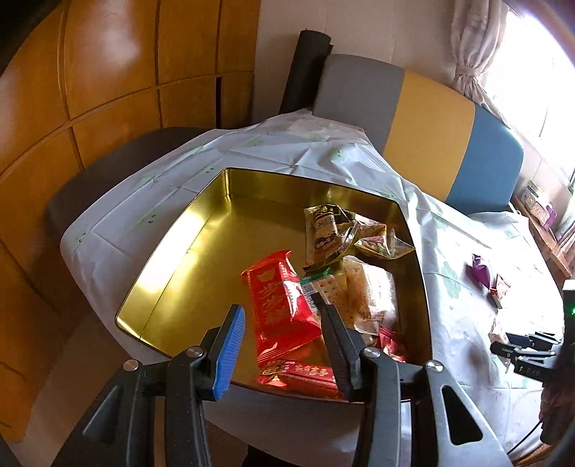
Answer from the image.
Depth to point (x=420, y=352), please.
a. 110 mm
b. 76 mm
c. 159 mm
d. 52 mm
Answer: c
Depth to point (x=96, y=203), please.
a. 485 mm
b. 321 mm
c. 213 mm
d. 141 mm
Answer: b
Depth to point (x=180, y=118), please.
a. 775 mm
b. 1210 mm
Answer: a
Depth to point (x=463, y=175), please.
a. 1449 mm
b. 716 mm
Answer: b
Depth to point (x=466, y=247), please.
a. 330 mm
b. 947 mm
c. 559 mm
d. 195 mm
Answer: a
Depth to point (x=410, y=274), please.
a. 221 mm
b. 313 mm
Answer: a
